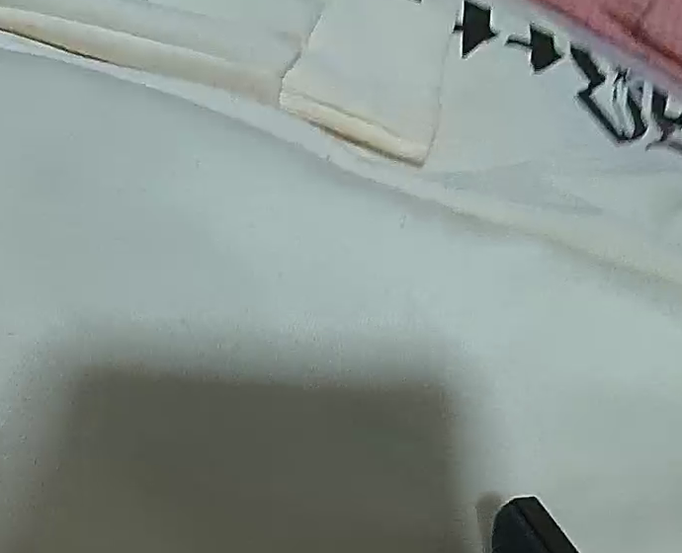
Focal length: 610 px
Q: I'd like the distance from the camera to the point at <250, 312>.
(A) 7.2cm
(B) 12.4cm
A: (B) 12.4cm
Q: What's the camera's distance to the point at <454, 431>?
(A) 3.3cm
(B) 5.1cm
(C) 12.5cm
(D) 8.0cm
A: (C) 12.5cm
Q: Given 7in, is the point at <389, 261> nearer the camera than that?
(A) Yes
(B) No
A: (A) Yes
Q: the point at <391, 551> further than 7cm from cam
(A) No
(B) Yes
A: (B) Yes
